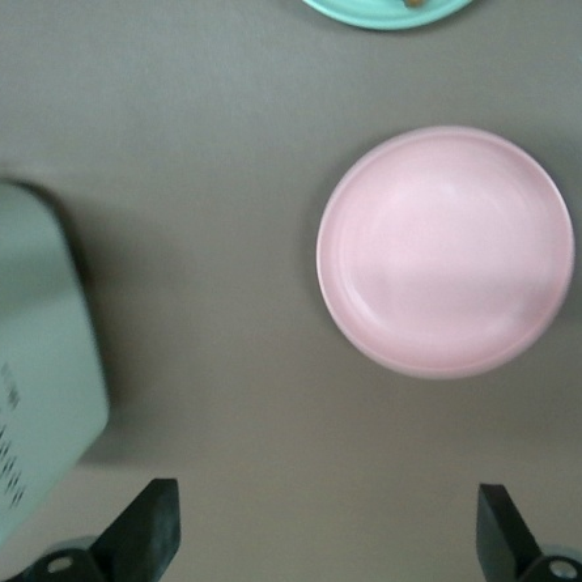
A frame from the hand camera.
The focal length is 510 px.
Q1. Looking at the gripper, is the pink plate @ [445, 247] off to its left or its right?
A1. Right.

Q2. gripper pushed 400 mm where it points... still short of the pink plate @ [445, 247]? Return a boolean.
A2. False

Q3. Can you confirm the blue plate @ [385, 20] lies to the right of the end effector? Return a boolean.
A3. True

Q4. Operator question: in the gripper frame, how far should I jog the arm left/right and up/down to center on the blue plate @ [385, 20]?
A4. Right 1.0 in, up 9.8 in.

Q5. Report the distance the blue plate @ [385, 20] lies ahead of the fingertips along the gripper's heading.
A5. 7.8 in.

